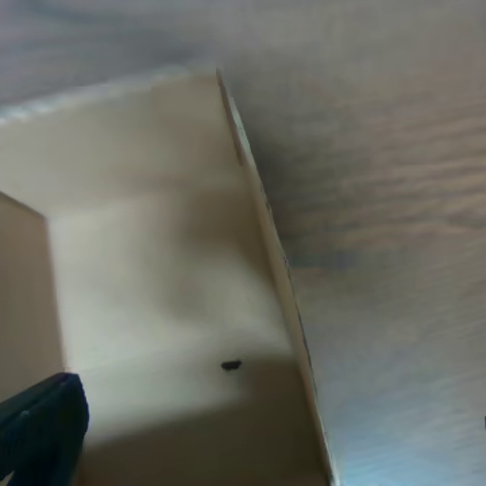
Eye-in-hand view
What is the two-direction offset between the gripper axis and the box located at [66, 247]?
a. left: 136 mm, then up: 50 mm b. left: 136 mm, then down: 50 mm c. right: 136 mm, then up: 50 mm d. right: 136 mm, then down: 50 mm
b
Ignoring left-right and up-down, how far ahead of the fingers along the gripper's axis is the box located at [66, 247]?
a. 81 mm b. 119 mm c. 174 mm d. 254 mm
c
